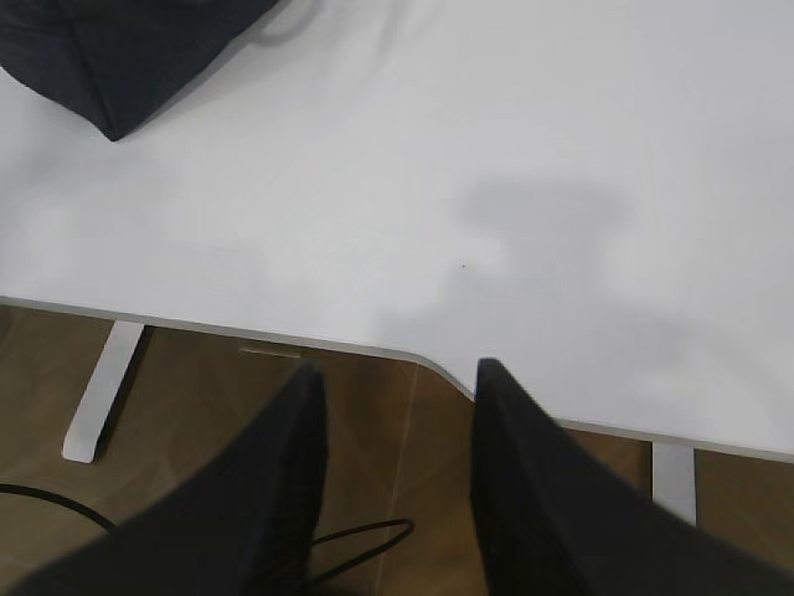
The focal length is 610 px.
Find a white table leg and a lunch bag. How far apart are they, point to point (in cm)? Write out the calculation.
White table leg: at (106, 391), depth ≈ 117.3 cm
Lunch bag: at (123, 51), depth ≈ 40.0 cm
Difference in the image plane ≈ 53.0 cm
Depth difference = 117.3 − 40.0 = 77.3 cm
Total distance = √(difference in the image plane² + depth difference²) = √(53.0² + 77.3²) = 93.7 cm
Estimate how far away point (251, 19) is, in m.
0.47
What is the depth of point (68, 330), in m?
1.26
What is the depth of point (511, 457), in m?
0.09
